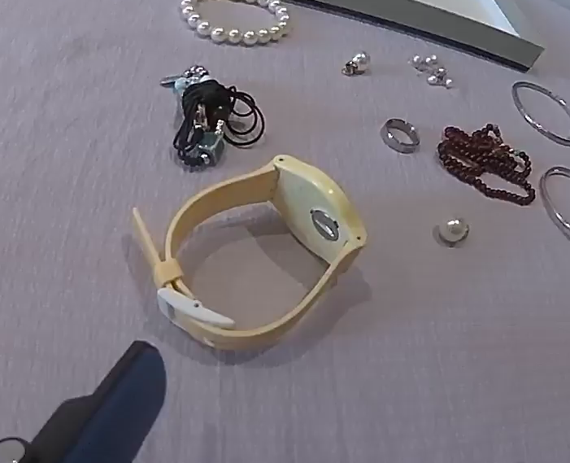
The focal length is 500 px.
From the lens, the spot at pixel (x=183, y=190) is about 0.208 meters away.
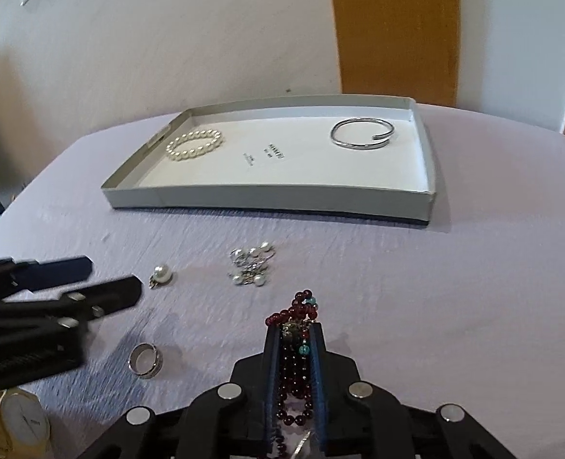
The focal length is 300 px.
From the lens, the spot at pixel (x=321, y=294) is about 0.166 meters away.
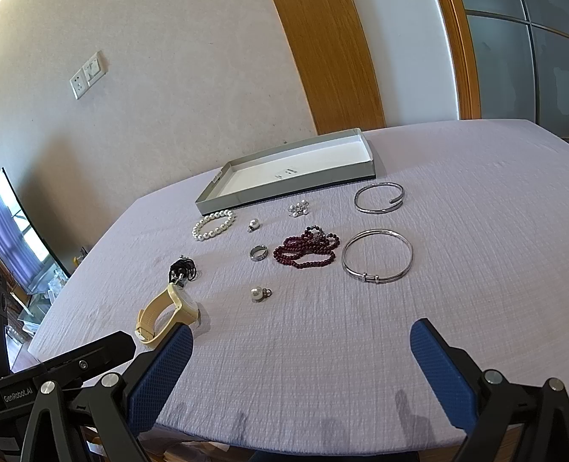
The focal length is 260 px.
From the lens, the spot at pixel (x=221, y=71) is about 0.533 meters away.
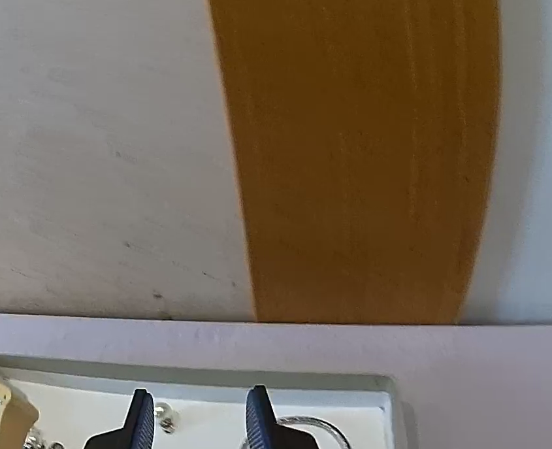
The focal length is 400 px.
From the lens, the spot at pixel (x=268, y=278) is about 0.285 meters away.
